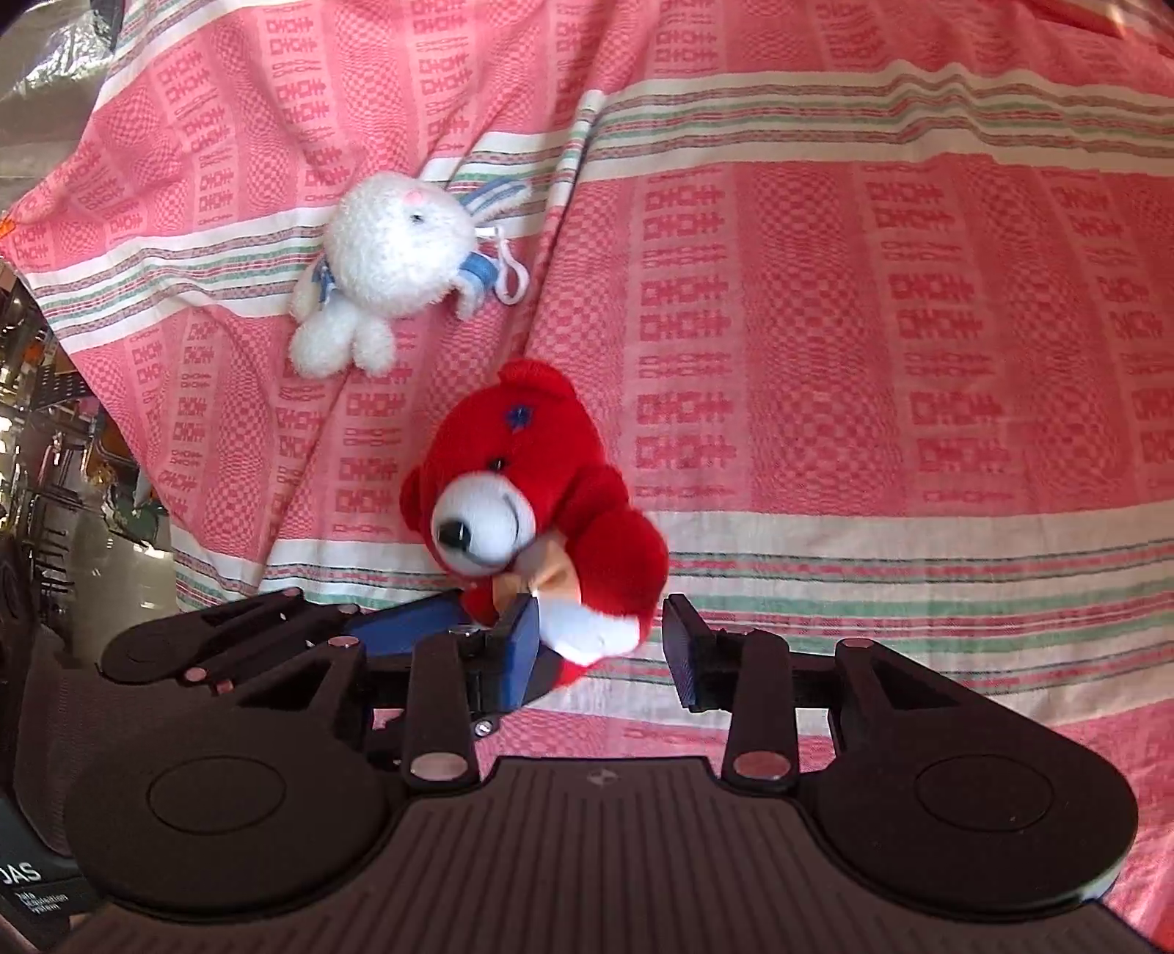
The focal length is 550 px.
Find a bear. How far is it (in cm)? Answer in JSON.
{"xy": [515, 498], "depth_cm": 15.9}
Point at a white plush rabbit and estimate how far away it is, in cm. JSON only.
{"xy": [401, 240], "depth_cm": 22.8}
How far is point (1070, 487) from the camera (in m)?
0.152
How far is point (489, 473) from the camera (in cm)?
16.4
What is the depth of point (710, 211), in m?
0.233
